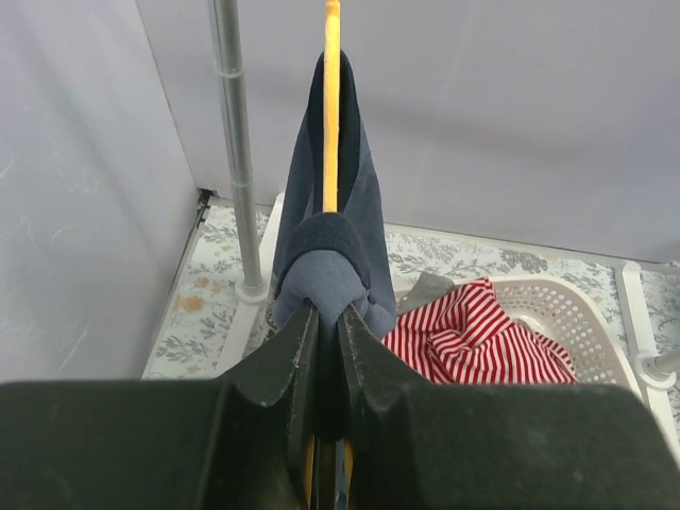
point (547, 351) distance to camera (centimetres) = 52
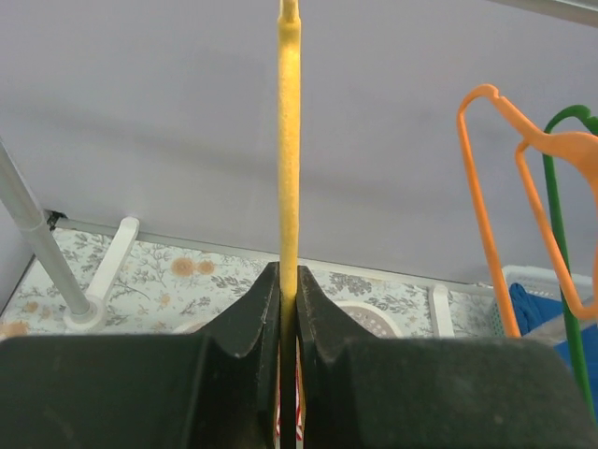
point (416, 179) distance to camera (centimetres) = 55
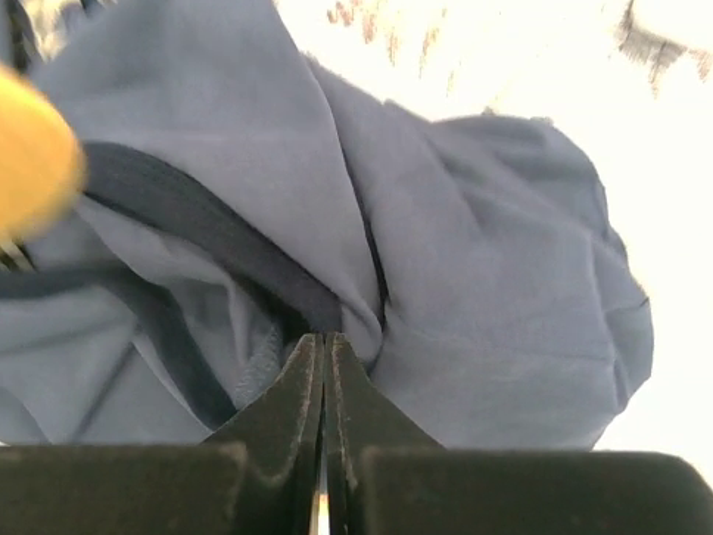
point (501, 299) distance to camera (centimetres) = 17
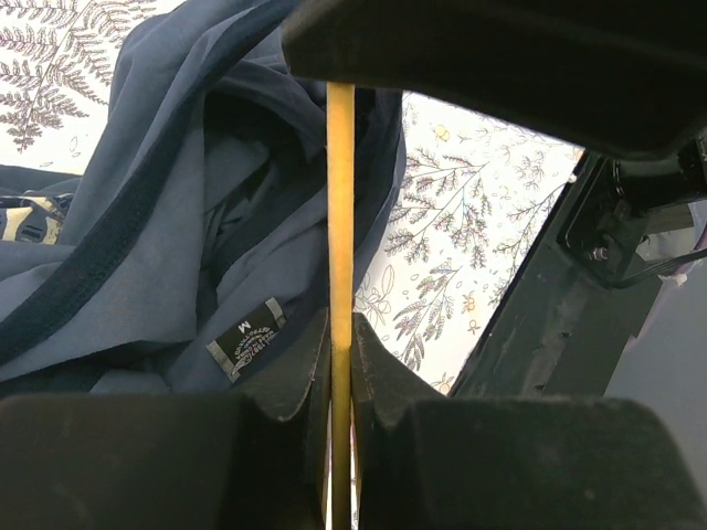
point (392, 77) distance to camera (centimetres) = 9
